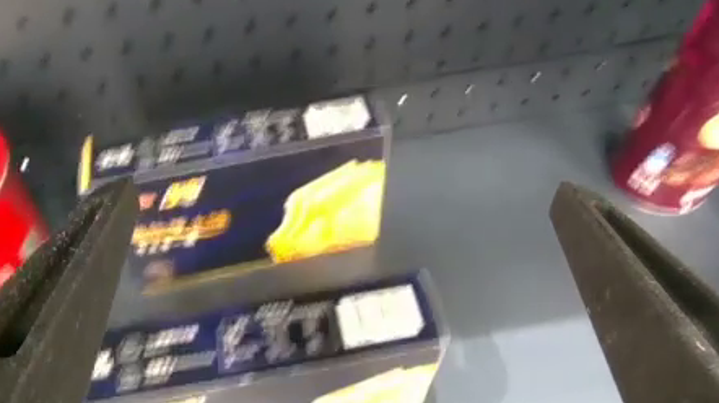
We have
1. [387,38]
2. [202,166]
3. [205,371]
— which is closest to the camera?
[205,371]

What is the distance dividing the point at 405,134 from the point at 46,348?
1.185ft

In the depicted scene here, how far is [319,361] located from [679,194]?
0.282 meters

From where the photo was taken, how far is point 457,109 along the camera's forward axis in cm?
41.3

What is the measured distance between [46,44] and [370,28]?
0.193m

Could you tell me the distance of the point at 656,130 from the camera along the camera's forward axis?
1.143ft

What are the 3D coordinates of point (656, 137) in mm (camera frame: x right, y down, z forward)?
(180, -39, 349)

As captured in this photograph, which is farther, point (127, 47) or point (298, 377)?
point (127, 47)

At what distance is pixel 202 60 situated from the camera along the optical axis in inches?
12.91

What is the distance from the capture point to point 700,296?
9.2cm

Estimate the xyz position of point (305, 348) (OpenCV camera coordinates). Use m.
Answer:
(-0.022, 0.057, 0.204)

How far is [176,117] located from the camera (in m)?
0.357

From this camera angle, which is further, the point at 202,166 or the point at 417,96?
the point at 417,96

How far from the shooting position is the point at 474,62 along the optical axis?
0.384 m

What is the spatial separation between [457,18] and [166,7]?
180 mm

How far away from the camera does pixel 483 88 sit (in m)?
0.405

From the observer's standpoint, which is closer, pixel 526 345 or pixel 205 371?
pixel 205 371

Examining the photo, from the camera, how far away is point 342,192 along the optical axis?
1.010 ft

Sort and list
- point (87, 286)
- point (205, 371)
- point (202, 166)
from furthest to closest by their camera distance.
1. point (202, 166)
2. point (205, 371)
3. point (87, 286)

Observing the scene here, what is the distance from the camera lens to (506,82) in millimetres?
406

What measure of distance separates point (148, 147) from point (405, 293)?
0.153 meters

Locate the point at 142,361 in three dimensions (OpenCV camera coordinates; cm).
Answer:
(-8.4, 6.2, 19.6)

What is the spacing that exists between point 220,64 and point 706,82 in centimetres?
27.4
